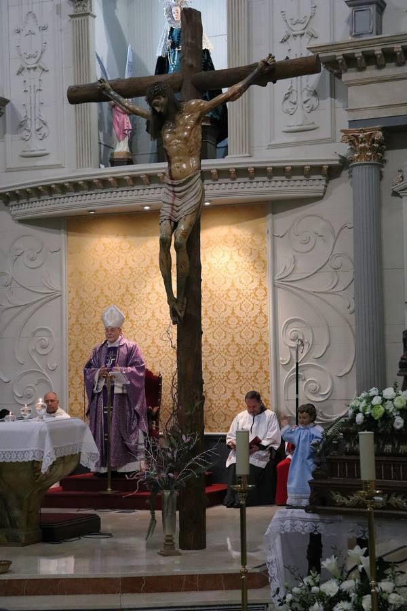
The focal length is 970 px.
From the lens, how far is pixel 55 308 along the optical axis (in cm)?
1299

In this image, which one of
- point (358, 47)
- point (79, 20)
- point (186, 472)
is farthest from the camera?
point (79, 20)

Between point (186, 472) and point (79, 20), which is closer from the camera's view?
point (186, 472)

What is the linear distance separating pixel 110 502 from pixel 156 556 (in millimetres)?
3232

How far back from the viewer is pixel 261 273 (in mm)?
12109

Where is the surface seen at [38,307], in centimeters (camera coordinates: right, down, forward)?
(-221, 3, 1302)

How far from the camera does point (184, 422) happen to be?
783 cm

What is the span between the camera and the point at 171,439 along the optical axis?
7.80 m

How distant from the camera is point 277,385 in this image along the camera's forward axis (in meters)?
11.8

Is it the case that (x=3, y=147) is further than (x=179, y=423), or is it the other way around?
(x=3, y=147)

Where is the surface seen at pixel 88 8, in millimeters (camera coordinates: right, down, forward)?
(-1502, -3877, 12734)

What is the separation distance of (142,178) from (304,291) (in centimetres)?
242

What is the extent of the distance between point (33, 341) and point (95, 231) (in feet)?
5.54

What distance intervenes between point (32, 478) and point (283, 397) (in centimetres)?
413

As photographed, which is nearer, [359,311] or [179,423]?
[179,423]

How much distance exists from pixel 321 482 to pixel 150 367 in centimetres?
722

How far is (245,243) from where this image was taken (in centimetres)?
1222

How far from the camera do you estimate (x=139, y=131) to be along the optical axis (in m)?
13.5

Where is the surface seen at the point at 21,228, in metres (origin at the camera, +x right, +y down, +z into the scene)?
(-2.46, -1.04, 13.14)

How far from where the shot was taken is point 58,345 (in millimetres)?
12930

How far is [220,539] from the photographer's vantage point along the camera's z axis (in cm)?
848

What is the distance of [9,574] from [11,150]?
7255 mm

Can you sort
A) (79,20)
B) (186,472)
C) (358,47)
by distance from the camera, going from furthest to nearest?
(79,20) > (358,47) > (186,472)
